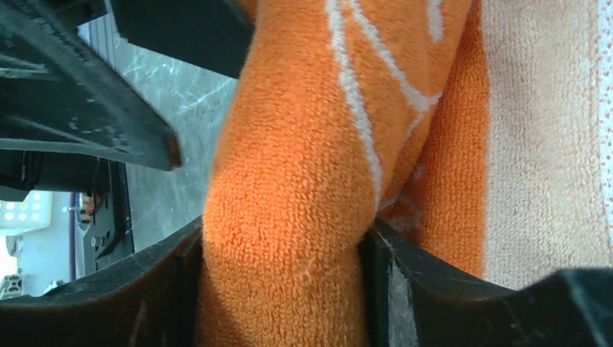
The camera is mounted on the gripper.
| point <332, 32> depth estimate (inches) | 4.1 |
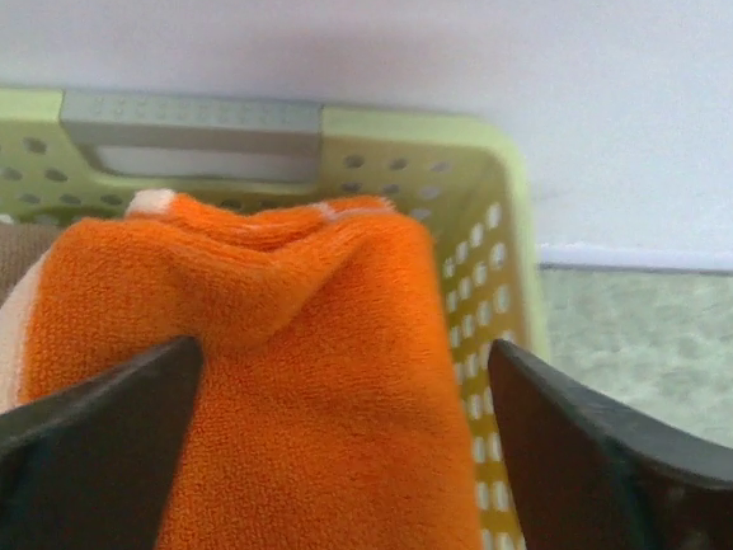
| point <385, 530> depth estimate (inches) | 5.5 |
